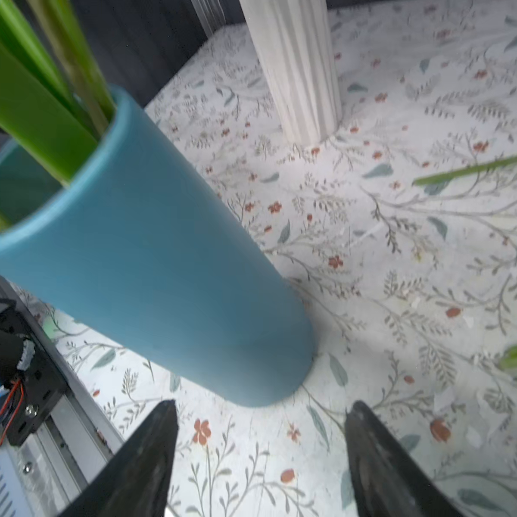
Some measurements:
If you trim the photo inward from its left edge, which gets cut off first, the white vase at x=290, y=29 or the blue vase at x=129, y=248?
The blue vase
Suppose something hits the blue vase at x=129, y=248 on the side next to the white vase at x=290, y=29. Does the blue vase at x=129, y=248 move right or left in the image?
Left
